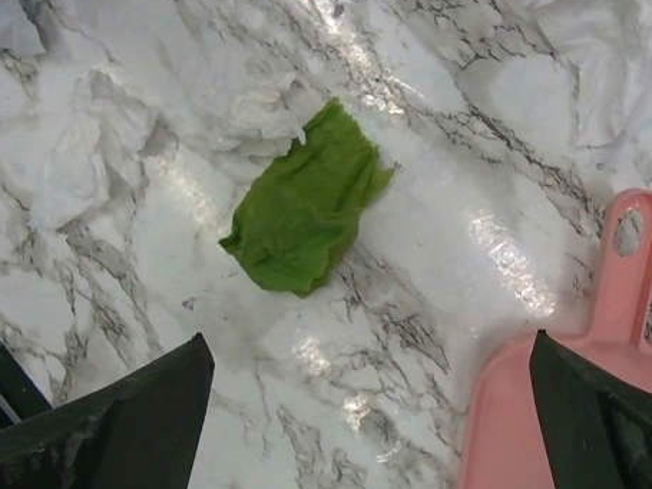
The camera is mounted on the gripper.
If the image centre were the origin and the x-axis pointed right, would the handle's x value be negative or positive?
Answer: positive
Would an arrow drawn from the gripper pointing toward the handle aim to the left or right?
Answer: right
